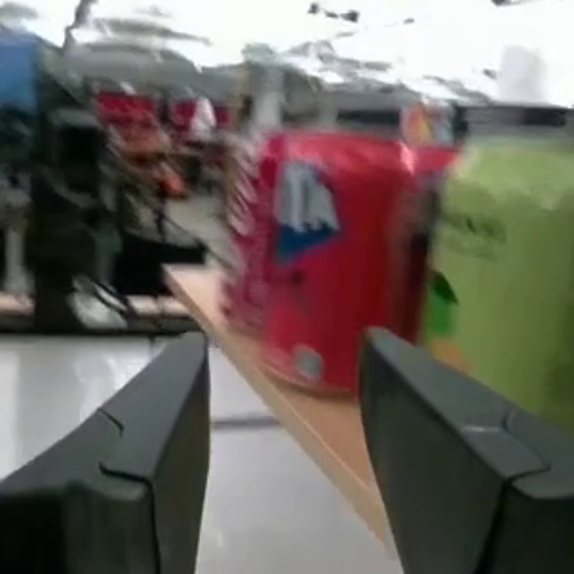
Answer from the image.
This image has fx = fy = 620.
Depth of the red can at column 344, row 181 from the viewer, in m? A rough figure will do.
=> 0.28 metres
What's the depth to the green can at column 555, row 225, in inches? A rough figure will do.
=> 7 inches
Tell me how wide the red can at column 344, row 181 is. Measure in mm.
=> 61 millimetres
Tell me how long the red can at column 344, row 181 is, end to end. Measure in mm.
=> 120 millimetres
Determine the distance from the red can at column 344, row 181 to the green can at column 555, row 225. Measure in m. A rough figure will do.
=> 0.12 metres
